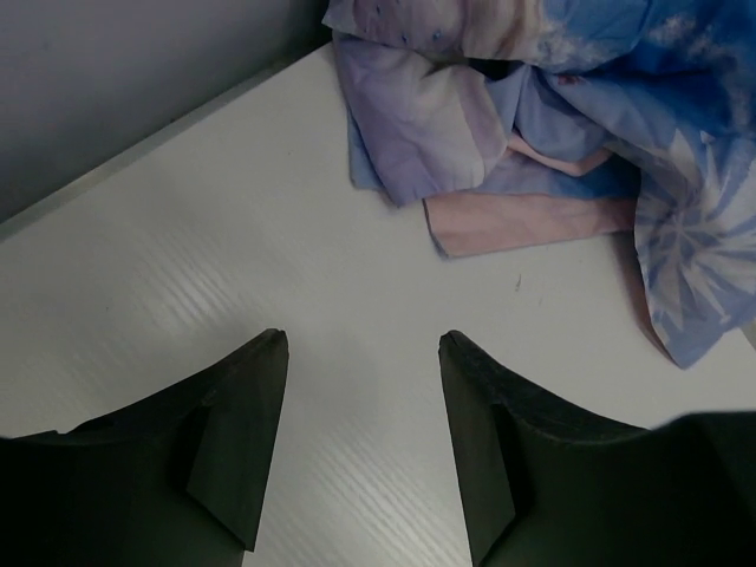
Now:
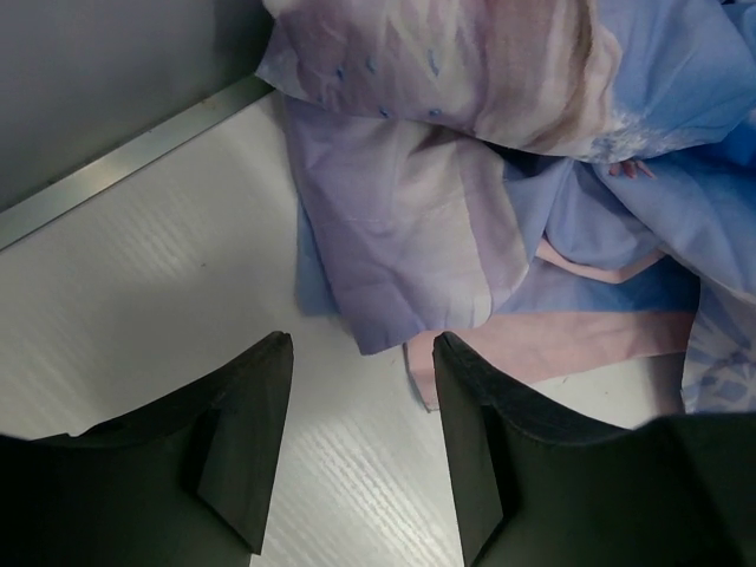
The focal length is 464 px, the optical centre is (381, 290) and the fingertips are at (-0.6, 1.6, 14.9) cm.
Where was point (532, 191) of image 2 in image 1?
[504, 88]
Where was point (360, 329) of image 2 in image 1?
[396, 189]
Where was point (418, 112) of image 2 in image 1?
[426, 37]
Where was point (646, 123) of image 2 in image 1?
[569, 29]
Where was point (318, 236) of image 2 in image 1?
[363, 133]
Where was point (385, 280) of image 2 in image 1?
[411, 154]
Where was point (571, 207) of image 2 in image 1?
[535, 110]
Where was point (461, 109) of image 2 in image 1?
[453, 26]
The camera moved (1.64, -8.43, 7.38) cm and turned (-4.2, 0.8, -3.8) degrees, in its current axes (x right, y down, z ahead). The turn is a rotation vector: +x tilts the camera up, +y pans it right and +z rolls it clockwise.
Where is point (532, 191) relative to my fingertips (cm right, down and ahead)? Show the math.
Same point in image 1: (504, 88)
Lens distortion: small
With the camera's turn undone = (504, 88) rotated by (4.2, -0.8, 3.8) degrees = (516, 56)
Parallax in y = 56 - 191 = -135 px
Pixels from centre = 56 - 290 = -234 px
Depth = (focal length * move down - pixels from centre * move ahead) / parallax = (464 * (-8.43) - (-234) * 7.38) / (-135) = (-3911.52 - (-1726.92)) / (-135) = -2184.6 / (-135) = 16.2 cm
Right of the camera = (x - centre x) * depth / focal length = (532 - 381) * 16.2 / 464 = 5.3 cm
Down from the camera = (y - centre y) * depth / focal length = (191 - 290) * 16.2 / 464 = -3.5 cm
Offset = (right, down, depth) - fingertips = (5.3, -3.5, 16.2) - (-0.6, 1.6, 14.9) = (5.9, -5.1, 1.3) cm
Is that point where the fingertips would close? no
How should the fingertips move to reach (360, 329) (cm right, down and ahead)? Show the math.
Same point in image 1: (396, 189)
Lens distortion: small
With the camera's turn undone = (396, 189) rotated by (4.2, -0.8, 3.8) degrees = (398, 154)
Parallax in y = 154 - 329 = -175 px
Pixels from centre = 154 - 290 = -136 px
Depth = (focal length * move down - pixels from centre * move ahead) / parallax = (464 * (-8.43) - (-136) * 7.38) / (-175) = (-3911.52 - (-1003.68)) / (-175) = -2907.84 / (-175) = 16.6 cm
Right of the camera = (x - centre x) * depth / focal length = (360 - 381) * 16.6 / 464 = -0.8 cm
Down from the camera = (y - centre y) * depth / focal length = (329 - 290) * 16.6 / 464 = 1.4 cm
Offset = (right, down, depth) - fingertips = (-0.8, 1.4, 16.6) - (-0.6, 1.6, 14.9) = (-0.2, -0.2, 1.7) cm
Is that point where the fingertips would close? maybe
